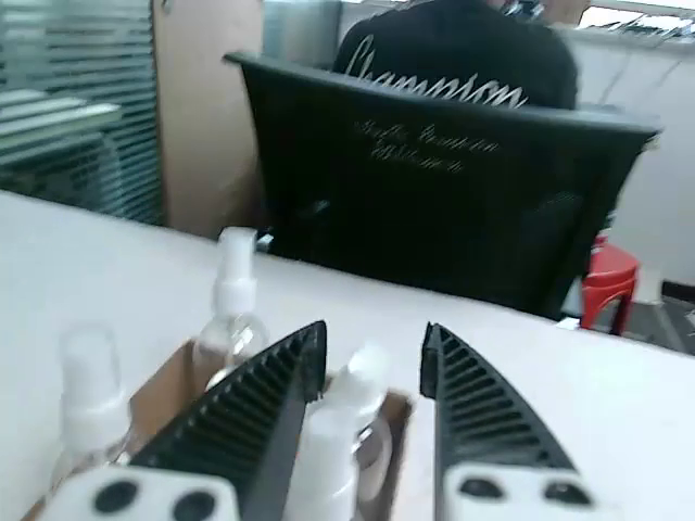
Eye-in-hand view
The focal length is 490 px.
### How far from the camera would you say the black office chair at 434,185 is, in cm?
59.1 cm

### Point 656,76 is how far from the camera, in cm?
184.6 cm

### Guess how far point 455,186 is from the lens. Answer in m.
0.584 m

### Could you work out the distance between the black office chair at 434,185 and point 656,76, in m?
1.733 m

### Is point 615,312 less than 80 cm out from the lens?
nope

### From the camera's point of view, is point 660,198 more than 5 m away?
nope

